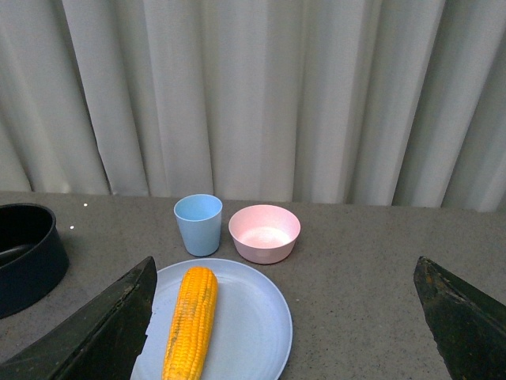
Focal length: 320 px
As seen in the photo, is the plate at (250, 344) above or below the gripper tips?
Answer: The plate at (250, 344) appears below the gripper tips in the photo.
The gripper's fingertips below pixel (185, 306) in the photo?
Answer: No.
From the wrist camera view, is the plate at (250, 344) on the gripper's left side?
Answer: Yes
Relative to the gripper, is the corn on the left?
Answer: Yes
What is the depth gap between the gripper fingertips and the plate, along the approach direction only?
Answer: Still 164 millimeters.
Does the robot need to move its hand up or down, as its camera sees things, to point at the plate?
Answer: Down from the camera's view.
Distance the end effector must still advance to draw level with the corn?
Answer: Around 187 millimeters to go.
